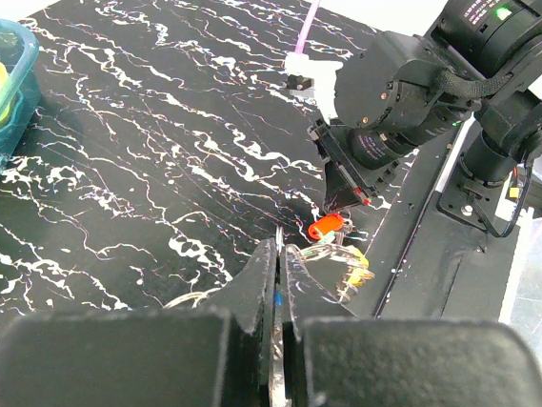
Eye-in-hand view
The distance separating the surface at [127, 114] and the surface at [490, 202] is roughly 52.0 cm.
Checking the surface at [469, 164] against the surface at [127, 91], the one with less depth is the surface at [469, 164].
Between the surface at [390, 149] and the surface at [490, 202], the one more in the foreground is the surface at [390, 149].
Measured point to point, the surface at [459, 295] and the surface at [469, 164] are 18.6 cm apart.
Between the surface at [358, 163] and the surface at [390, 149], the distance is 3.6 cm.
The z-distance from the camera to the surface at [127, 114] is 54.4 cm.
